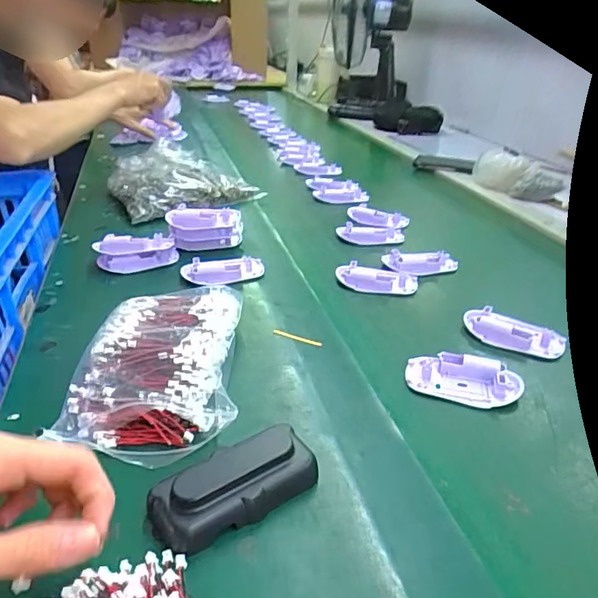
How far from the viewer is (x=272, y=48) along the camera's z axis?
2.13m

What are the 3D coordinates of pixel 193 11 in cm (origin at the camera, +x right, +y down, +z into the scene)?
(-37.0, -101.3, 180.6)

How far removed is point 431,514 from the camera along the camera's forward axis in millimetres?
330

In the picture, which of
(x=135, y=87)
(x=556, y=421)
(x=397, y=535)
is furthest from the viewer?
(x=135, y=87)

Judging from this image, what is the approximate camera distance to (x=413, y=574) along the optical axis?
290 mm

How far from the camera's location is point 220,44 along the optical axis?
189.3cm

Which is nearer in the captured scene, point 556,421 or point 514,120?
point 556,421

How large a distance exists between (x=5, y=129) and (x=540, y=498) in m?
0.73

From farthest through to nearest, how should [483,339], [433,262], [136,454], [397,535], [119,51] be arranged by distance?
[119,51] > [433,262] > [483,339] > [136,454] > [397,535]

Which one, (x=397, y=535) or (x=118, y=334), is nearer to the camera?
(x=397, y=535)

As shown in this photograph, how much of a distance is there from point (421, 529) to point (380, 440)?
0.246 ft

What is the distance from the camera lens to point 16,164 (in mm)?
744

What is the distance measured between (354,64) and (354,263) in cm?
102.6

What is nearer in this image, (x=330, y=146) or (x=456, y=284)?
(x=456, y=284)

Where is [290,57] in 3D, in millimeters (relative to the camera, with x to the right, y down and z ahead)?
(-35, -979, 2083)

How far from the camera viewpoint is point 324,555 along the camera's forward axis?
0.30m

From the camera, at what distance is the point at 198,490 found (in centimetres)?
31.0

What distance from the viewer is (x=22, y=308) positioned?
23.96 inches

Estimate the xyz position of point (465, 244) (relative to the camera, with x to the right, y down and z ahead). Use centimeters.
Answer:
(26.5, -8.7, 81.7)

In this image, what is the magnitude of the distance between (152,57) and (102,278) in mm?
1611

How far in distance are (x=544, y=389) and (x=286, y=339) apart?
0.768 ft

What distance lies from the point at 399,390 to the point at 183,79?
1.89m

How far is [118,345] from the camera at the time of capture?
42.1 centimetres
